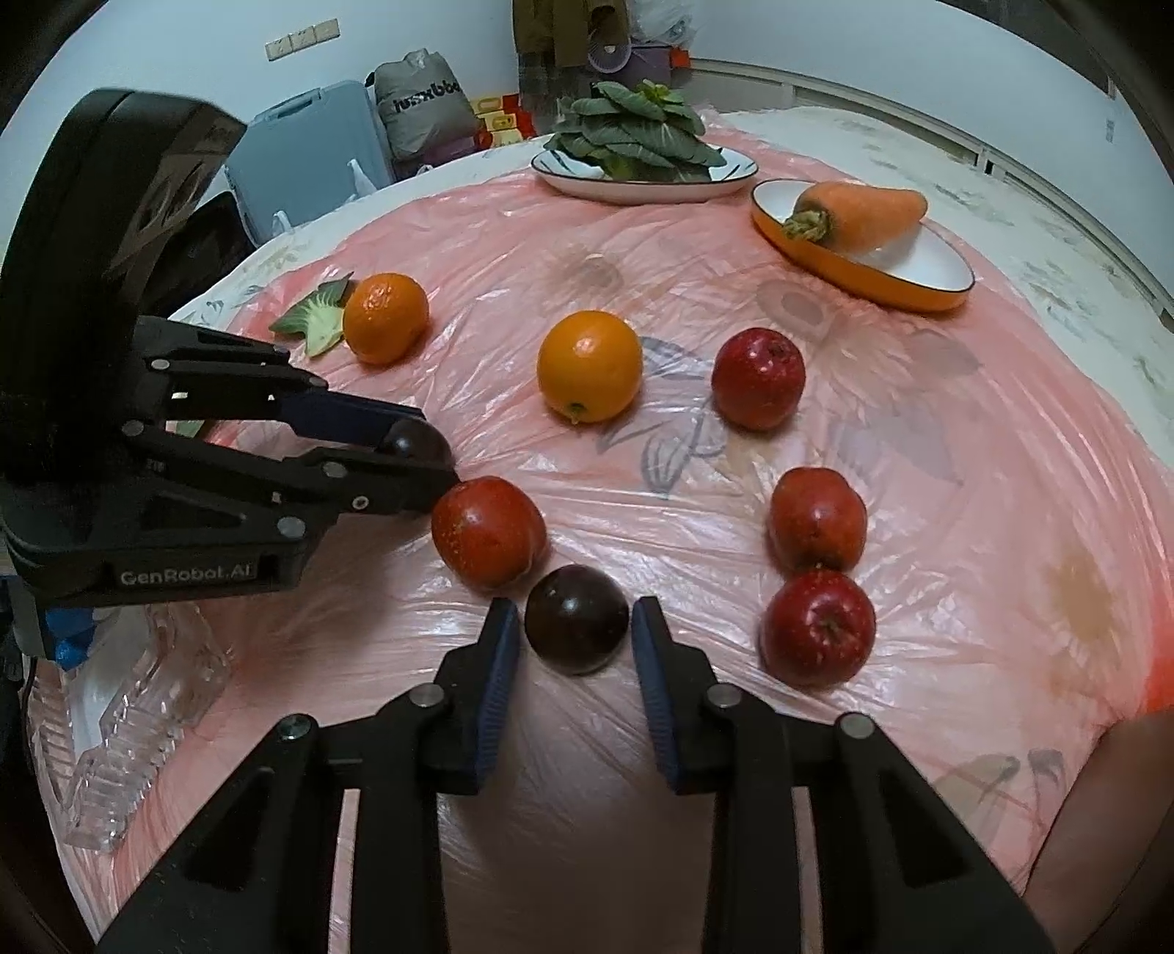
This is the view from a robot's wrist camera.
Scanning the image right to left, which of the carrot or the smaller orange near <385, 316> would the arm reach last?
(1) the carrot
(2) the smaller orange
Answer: 2
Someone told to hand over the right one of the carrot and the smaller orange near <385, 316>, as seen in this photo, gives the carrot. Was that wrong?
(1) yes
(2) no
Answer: 2
